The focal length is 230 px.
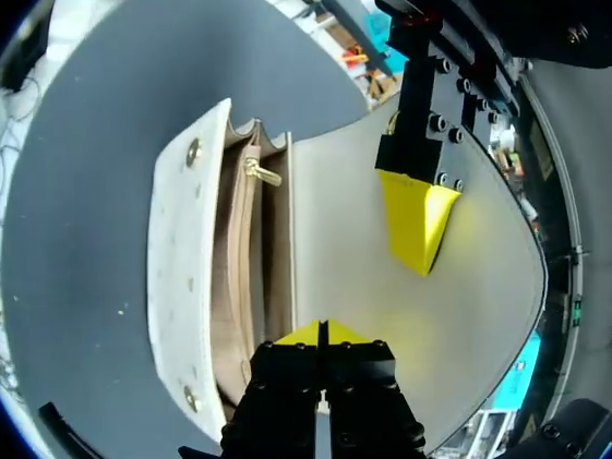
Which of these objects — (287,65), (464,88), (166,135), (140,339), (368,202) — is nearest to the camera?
(464,88)

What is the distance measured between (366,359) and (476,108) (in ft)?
0.355

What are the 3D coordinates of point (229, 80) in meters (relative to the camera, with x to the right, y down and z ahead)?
(-0.114, -0.214, 0.270)

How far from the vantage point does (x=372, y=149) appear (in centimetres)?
10.9

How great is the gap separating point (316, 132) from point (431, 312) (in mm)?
411

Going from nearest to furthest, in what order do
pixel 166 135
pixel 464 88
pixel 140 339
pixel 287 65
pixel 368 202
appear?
pixel 464 88 → pixel 368 202 → pixel 140 339 → pixel 166 135 → pixel 287 65

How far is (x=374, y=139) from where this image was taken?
0.108 metres

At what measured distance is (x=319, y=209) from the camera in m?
0.137

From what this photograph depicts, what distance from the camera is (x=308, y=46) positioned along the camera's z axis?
1.421 feet

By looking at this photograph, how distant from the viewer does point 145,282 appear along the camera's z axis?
0.593 ft

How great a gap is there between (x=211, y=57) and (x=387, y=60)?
47.59 inches

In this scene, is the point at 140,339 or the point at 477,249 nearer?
the point at 477,249

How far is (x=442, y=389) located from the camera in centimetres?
6.7

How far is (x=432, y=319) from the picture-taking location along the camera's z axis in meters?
0.078

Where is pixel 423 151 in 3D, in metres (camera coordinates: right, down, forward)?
(0.036, -0.025, 0.063)

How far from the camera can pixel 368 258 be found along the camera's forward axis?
0.355 ft

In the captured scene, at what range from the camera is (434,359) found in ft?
0.242

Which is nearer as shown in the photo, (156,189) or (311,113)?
(156,189)

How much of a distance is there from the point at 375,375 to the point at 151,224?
0.207 m

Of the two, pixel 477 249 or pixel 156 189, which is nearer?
pixel 477 249

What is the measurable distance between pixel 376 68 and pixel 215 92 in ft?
4.243

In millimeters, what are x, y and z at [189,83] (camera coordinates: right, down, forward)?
(-152, -184, 223)

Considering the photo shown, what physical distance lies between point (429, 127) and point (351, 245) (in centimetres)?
7.2
